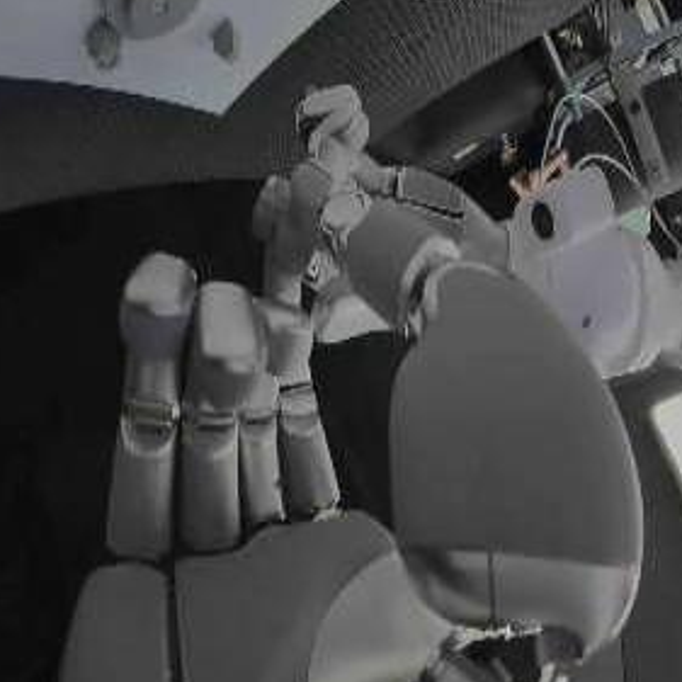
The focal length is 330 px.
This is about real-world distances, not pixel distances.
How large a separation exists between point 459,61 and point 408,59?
0.434 ft

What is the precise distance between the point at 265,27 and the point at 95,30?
0.135 metres

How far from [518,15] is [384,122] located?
28.5 centimetres

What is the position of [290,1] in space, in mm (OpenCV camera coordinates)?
(-40, -210, 198)

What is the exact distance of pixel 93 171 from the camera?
0.799 feet

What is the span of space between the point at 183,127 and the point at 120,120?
7.5 cm

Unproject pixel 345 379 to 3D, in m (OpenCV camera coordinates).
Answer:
(0.018, 0.114, 1.200)

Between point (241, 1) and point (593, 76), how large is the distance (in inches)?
45.82

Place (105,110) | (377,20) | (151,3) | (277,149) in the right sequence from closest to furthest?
(151,3), (105,110), (377,20), (277,149)

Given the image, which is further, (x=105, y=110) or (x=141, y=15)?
(x=105, y=110)

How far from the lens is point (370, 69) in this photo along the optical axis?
14.14 inches

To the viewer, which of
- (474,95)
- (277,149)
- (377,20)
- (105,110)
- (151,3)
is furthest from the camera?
(474,95)

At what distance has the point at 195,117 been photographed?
277mm

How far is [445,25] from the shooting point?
32.4 centimetres

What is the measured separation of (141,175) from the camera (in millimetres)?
306

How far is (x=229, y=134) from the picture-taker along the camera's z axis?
1.129ft

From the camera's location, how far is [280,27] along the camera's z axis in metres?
0.223

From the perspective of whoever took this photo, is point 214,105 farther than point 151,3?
Yes

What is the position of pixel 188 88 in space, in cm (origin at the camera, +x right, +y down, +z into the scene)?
(-13.1, -17.2, 22.9)

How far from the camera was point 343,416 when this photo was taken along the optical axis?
114.1cm

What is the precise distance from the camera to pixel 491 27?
36.2 centimetres

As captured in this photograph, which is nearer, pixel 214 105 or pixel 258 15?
pixel 258 15
